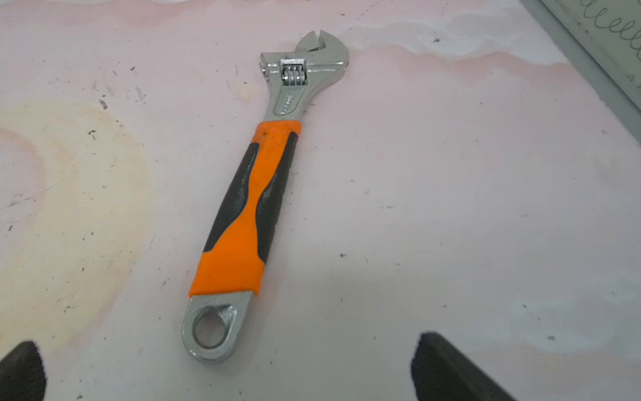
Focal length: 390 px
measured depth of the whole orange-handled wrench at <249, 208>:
17.9 centimetres.
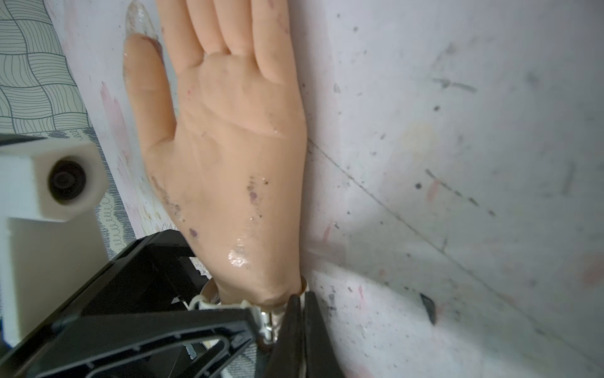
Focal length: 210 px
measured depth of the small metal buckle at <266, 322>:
10.6 centimetres.
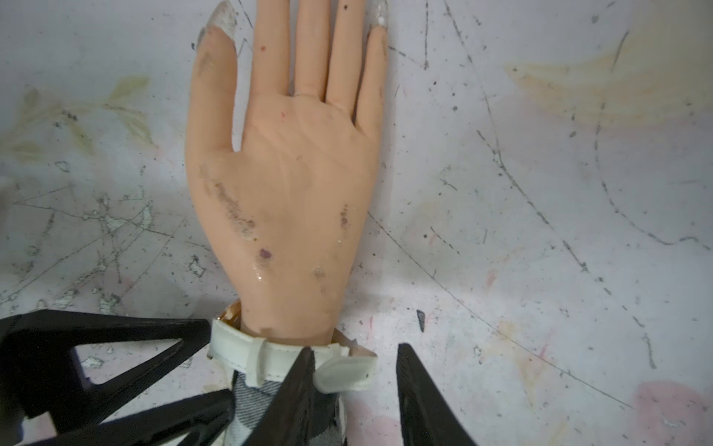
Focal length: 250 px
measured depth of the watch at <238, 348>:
11.1 centimetres.
